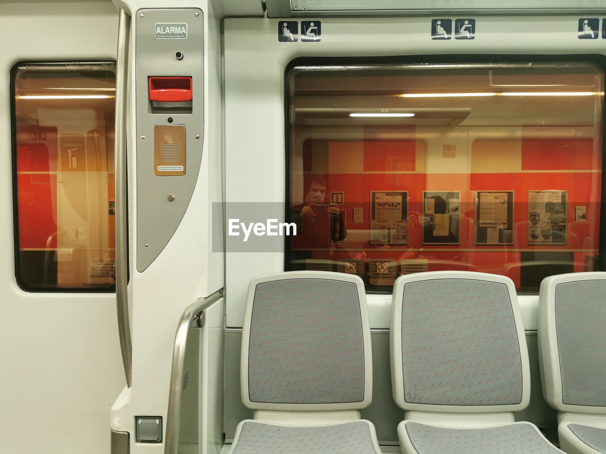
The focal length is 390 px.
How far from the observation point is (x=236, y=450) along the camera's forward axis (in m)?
1.62

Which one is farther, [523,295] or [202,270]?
[523,295]

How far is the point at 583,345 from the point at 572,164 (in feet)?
3.29

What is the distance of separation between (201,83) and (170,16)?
318 mm

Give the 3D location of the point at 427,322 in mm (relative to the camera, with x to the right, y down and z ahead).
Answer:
(619, 475, 1930)

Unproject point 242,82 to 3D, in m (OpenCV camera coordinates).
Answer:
(-0.33, -0.80, 2.14)

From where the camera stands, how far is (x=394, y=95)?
222 cm

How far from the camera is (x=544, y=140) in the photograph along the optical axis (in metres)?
2.22

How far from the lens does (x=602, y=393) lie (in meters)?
1.91

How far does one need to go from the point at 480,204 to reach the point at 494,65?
31.4 inches

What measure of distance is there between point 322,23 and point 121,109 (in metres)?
1.20

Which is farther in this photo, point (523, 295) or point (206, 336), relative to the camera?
point (523, 295)

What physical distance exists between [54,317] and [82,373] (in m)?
0.35

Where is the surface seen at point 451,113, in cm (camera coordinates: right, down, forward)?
(85, -65, 222)

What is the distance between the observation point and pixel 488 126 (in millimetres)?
2215

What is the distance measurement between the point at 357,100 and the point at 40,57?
1.75 metres

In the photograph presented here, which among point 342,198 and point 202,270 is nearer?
point 202,270

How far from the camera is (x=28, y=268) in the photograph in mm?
2178

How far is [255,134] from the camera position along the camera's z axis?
2.15 meters

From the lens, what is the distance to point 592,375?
1.92 meters

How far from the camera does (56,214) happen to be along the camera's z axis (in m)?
2.19
